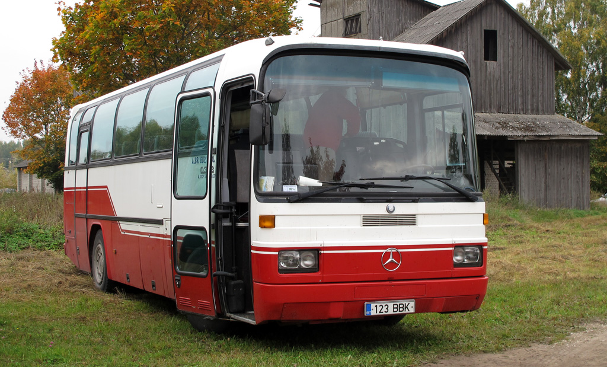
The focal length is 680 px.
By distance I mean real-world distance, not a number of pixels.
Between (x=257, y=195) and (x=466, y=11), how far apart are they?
24351 mm

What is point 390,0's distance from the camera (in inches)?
1270

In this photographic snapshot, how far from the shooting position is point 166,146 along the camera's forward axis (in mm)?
8445

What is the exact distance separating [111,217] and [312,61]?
509 cm

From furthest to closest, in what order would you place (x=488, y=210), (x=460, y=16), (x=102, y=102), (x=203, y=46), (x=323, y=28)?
(x=323, y=28) > (x=460, y=16) > (x=488, y=210) > (x=203, y=46) > (x=102, y=102)

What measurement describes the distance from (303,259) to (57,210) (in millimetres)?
14312

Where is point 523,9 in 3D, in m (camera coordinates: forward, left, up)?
(54.94, -17.84, 14.07)

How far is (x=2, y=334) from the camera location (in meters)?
7.66

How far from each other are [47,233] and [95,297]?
7308 millimetres

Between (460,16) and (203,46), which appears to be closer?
(203,46)

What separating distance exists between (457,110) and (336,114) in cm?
139

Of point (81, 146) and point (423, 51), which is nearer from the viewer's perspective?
point (423, 51)

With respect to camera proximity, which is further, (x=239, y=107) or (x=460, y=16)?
(x=460, y=16)

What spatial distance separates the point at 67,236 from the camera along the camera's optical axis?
1291cm

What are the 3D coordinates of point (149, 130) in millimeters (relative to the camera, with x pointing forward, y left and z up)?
(9125, 2078, 710)

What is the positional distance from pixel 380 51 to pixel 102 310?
5413mm

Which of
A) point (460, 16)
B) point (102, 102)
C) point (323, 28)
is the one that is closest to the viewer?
point (102, 102)

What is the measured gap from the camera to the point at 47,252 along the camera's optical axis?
50.4 feet

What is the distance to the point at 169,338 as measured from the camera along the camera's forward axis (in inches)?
297

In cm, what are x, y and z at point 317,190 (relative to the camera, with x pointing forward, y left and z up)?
(628, -13, -6)

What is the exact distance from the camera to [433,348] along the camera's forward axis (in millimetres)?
6848

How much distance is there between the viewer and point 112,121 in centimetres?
1074

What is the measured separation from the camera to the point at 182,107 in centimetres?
812
